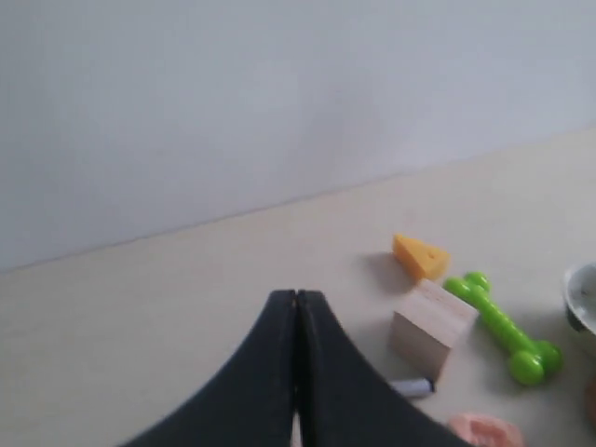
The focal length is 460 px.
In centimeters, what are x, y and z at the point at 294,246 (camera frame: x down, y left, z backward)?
(5.8, 0.2, -61.0)

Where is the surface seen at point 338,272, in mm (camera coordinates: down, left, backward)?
(88, -53, -577)

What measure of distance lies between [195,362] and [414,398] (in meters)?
0.22

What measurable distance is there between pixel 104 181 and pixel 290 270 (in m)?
0.24

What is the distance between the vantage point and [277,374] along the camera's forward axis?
77 mm

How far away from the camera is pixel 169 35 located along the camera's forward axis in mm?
467

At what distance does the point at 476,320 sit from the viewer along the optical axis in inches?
20.73

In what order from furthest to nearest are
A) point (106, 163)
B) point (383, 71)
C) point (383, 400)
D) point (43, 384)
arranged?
point (383, 71), point (106, 163), point (43, 384), point (383, 400)

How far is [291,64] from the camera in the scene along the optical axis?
0.54 m

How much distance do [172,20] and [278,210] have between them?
29.9 centimetres

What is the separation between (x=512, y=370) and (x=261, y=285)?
28.3 centimetres

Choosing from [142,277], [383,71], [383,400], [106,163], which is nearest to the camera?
[383,400]

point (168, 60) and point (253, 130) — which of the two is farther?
point (253, 130)

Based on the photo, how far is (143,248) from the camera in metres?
0.60

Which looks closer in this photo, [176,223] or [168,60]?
[168,60]

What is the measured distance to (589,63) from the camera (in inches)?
29.85

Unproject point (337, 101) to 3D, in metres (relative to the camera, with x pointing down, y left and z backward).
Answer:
(-0.133, -0.054, -0.601)

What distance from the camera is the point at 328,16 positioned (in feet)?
1.72

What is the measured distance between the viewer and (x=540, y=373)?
0.45 meters

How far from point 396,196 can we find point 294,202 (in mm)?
156

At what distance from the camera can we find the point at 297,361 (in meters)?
0.10

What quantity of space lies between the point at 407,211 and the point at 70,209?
448mm

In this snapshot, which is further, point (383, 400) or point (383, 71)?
point (383, 71)
